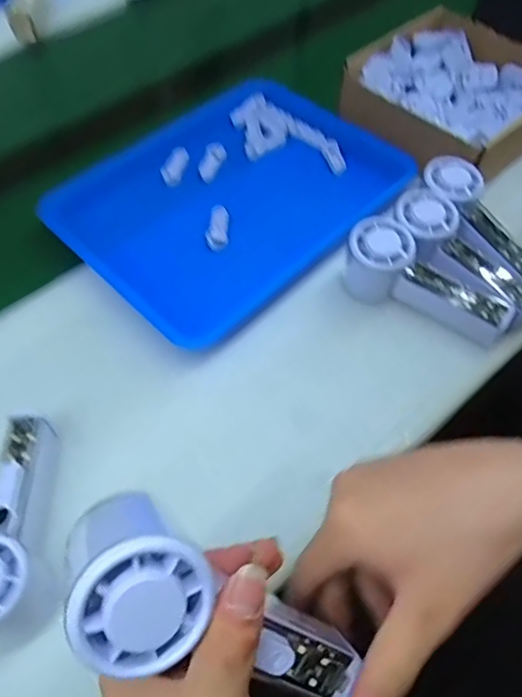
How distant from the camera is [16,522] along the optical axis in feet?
1.179

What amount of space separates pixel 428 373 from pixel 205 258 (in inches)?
9.49

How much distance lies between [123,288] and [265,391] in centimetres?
16.3

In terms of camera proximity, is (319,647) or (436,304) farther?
(436,304)

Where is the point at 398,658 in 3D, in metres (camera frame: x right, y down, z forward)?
(0.060, 0.135, 0.232)

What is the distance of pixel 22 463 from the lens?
388 millimetres

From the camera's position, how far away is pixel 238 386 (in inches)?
19.21

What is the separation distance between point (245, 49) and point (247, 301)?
816 mm

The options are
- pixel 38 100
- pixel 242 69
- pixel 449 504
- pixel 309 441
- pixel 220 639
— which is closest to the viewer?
pixel 220 639

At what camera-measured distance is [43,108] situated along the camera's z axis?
90.7cm

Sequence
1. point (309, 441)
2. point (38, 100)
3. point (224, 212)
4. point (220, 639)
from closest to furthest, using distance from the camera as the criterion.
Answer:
point (220, 639) → point (309, 441) → point (224, 212) → point (38, 100)

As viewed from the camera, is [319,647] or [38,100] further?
[38,100]

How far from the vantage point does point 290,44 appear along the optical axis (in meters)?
1.120

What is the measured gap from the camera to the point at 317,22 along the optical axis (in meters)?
1.096

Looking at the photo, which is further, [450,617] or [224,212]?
[224,212]

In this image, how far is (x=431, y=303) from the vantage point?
48.3 centimetres

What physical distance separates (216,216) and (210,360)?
157mm

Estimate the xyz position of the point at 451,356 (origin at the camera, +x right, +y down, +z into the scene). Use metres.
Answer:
(0.165, 0.007, 0.464)

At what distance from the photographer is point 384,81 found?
601 mm

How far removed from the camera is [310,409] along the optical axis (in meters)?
0.462

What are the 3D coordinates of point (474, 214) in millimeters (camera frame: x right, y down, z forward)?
(208, -130, 518)

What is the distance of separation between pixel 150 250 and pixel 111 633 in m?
0.401

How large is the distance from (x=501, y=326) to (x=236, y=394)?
23.9 centimetres
